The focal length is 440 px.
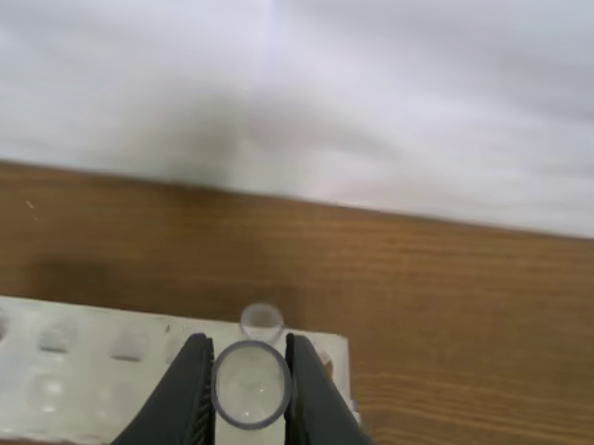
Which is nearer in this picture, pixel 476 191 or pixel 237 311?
pixel 237 311

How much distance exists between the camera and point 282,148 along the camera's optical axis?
323mm

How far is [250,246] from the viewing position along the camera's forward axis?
1.104 feet

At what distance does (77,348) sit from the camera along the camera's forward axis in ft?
0.612

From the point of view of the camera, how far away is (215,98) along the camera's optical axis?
0.927 feet

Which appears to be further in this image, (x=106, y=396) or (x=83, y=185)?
(x=83, y=185)

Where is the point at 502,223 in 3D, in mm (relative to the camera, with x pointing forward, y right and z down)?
(403, 176, 1)

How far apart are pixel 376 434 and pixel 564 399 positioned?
0.144 m

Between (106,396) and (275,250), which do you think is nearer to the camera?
(106,396)

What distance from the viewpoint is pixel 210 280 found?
1.031 ft

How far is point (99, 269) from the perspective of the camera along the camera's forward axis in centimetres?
29.9

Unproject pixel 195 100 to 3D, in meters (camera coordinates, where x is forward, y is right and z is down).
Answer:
(0.284, -0.067, -0.080)

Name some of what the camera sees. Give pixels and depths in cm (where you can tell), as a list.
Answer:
- rack (61, 375): 18.1 cm
- clear test tube (250, 387)

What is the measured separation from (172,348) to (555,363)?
0.290 metres

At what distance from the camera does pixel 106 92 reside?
27.8 centimetres

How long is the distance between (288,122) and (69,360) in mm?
198

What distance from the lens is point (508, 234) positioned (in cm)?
40.3

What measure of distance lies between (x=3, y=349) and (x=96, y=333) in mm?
40
